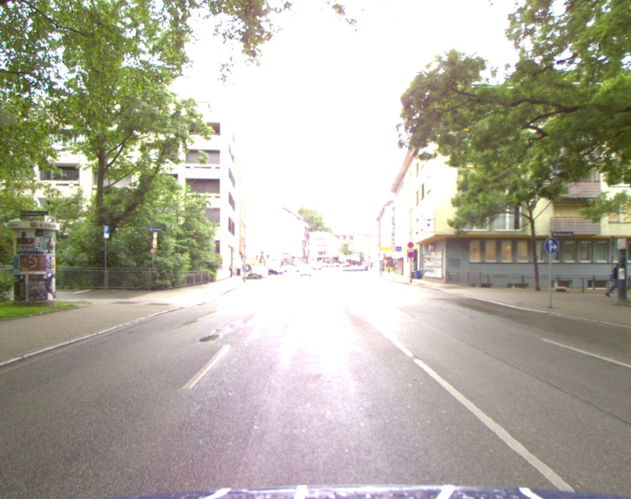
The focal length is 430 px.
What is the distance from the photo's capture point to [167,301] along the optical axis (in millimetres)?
19631

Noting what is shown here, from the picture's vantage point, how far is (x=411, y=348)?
8473mm

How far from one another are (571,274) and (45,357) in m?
37.5

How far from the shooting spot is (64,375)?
6751 millimetres

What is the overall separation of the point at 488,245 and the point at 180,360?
3215 cm

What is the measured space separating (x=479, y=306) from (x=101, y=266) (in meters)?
19.7

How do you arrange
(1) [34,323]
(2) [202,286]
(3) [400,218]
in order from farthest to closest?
(3) [400,218], (2) [202,286], (1) [34,323]

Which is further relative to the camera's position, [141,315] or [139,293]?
[139,293]

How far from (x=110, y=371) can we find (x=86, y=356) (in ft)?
5.31

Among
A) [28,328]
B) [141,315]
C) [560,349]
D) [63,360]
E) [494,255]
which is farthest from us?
[494,255]

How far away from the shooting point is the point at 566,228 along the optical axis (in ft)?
111

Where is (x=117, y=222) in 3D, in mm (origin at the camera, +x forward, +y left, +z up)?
(24898, 11530, 1500)

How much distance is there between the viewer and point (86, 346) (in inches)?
358

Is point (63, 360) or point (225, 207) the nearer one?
point (63, 360)

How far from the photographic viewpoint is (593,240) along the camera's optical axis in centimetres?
3570

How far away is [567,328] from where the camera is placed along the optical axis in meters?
12.0

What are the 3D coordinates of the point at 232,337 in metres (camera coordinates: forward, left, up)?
(10.11, 1.98, -2.07)

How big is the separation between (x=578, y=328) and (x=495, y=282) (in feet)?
79.6

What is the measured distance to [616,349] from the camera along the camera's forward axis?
29.5 feet

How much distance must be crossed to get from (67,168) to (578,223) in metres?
43.9

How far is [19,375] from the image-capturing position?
6.80 meters

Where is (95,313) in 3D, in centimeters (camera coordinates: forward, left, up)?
(1396, 723, -211)
